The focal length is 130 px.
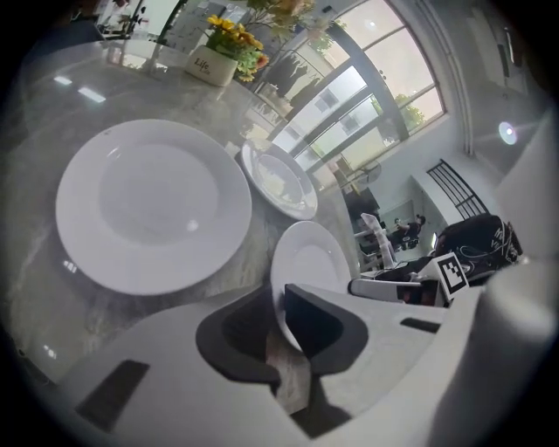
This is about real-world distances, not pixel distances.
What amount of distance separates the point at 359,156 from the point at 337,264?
4412mm

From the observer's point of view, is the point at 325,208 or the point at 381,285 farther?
the point at 325,208

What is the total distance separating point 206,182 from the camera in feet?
0.362

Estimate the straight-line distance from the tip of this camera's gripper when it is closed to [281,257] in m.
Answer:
0.020

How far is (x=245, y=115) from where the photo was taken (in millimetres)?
240

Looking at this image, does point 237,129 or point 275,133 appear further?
point 275,133

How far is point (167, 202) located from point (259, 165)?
0.134 meters

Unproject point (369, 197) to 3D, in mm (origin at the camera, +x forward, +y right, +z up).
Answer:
(3366, 2690, 642)

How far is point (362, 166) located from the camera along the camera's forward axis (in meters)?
3.437

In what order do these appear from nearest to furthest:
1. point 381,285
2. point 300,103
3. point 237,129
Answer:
1. point 381,285
2. point 237,129
3. point 300,103

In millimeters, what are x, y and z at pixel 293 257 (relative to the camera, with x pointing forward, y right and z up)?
(134, 17, -40)

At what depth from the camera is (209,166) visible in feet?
0.383

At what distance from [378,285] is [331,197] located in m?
0.265

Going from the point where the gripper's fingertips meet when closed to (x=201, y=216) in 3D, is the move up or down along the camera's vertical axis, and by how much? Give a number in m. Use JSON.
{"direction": "up", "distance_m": 0.056}

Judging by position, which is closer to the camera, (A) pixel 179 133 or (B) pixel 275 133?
(A) pixel 179 133

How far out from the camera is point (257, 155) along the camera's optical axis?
186 mm

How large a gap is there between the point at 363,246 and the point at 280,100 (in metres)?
4.423

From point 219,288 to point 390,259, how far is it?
1.463m

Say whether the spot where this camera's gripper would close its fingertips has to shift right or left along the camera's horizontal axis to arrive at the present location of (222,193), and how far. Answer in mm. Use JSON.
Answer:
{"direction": "left", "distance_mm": 59}

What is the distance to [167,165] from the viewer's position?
0.293ft

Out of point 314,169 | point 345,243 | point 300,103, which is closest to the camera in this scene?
point 345,243

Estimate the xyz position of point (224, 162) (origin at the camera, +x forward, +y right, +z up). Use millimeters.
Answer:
(125, -56, 59)

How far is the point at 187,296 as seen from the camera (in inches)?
2.72

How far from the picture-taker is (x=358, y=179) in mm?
3316

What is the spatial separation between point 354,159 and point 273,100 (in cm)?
277.4

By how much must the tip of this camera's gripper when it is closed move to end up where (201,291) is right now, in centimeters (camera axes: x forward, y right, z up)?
(-3.6, -5.9, 0.5)

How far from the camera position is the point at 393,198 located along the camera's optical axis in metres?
3.715
